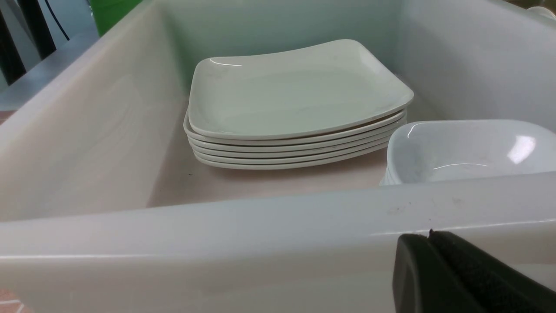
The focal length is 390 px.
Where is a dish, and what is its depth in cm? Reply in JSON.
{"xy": [313, 90], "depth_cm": 49.0}
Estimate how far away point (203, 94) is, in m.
0.483
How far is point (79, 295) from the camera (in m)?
0.153
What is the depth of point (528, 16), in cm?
33.0
